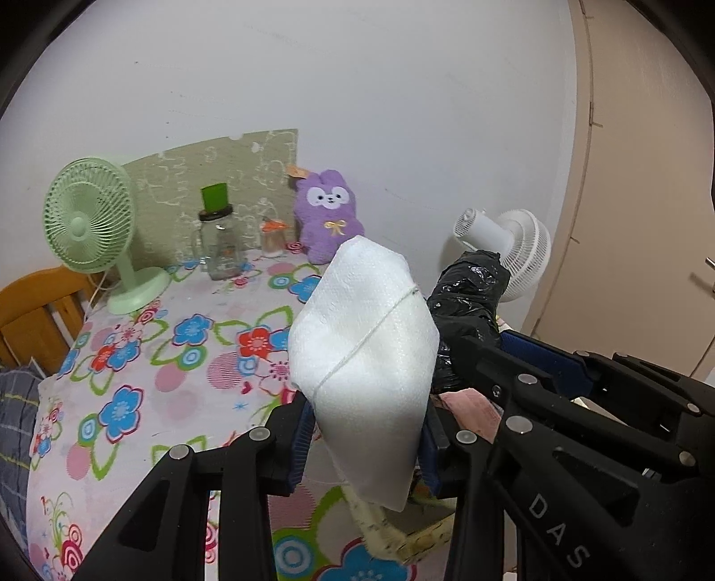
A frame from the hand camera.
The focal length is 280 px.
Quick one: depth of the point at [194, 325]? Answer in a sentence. The distance between the lens and the point at [194, 325] is 39.4 cm.
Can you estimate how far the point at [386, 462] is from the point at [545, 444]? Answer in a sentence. Taking depth into account, the point at [545, 444] and the point at [386, 462] are 5.8 cm apart.
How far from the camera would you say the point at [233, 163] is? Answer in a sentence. Looking through the camera, the point at [233, 163] is about 50.8 cm away.
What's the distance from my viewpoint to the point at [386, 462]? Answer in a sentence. The distance from the camera to the point at [386, 462] is 8.7 cm.
